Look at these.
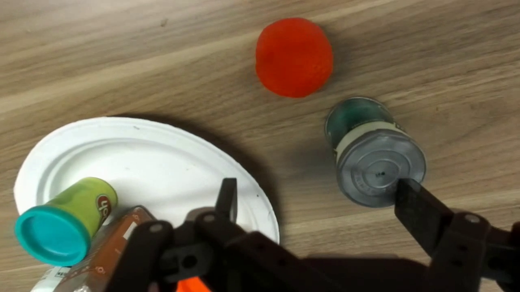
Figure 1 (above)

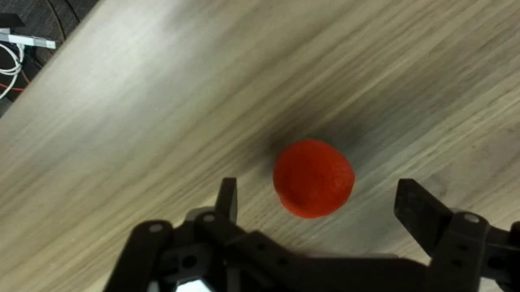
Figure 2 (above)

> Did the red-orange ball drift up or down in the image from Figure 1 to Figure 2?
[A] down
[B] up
[A] down
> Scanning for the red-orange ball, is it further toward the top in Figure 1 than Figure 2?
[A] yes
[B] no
[A] yes
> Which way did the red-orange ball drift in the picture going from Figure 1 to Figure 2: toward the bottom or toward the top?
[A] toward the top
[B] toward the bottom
[B] toward the bottom
